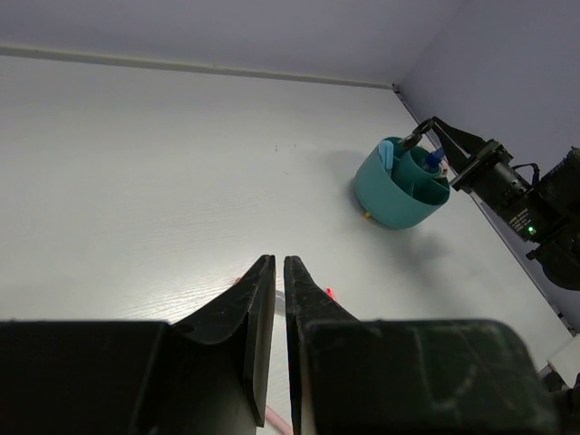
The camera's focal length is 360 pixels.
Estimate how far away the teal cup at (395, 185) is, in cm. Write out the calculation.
True size: about 11.0 cm
Opposite edges: (366, 209), (421, 166)
Size in pixels = sqrt((421 - 366)^2 + (209 - 166)^2) = 70 px
Distance from the camera = focal length * true size / size in pixels = 360 * 11.0 / 70 = 56.6 cm
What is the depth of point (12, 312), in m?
0.33
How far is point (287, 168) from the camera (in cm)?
59.8
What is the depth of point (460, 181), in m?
0.48
